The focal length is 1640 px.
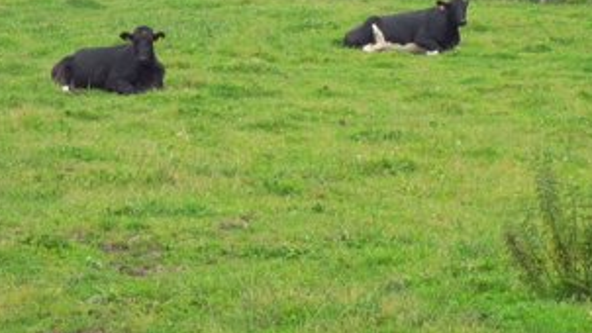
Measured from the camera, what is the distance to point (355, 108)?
71.9ft

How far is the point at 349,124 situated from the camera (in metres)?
20.6

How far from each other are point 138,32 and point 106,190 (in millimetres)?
7762

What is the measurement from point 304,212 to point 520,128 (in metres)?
6.02

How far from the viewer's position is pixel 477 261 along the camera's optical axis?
1298cm

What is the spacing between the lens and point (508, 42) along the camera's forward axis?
29.1 metres

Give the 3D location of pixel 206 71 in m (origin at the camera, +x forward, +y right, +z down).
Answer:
(25.22, -1.37, -1.46)

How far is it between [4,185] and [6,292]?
14.2ft

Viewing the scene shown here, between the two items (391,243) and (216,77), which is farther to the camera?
(216,77)

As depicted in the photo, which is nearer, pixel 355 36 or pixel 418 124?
pixel 418 124

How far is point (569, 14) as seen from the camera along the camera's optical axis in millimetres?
32500

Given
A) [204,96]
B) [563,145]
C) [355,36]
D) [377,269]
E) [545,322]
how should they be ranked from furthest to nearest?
[355,36] > [204,96] > [563,145] > [377,269] > [545,322]

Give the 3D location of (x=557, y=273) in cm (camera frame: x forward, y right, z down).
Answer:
(1167, 185, 76)

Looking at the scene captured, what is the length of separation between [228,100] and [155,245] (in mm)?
8980

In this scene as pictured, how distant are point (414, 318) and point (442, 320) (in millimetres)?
182

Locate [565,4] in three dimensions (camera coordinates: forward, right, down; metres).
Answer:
(34.92, 5.76, -3.45)

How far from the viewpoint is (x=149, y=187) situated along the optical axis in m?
16.3

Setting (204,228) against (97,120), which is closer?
(204,228)

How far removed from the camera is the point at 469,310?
37.0 ft

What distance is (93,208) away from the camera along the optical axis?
15035mm

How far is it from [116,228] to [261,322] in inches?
139

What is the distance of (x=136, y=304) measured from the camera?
38.4 feet

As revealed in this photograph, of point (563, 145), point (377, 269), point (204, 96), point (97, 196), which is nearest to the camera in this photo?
point (377, 269)
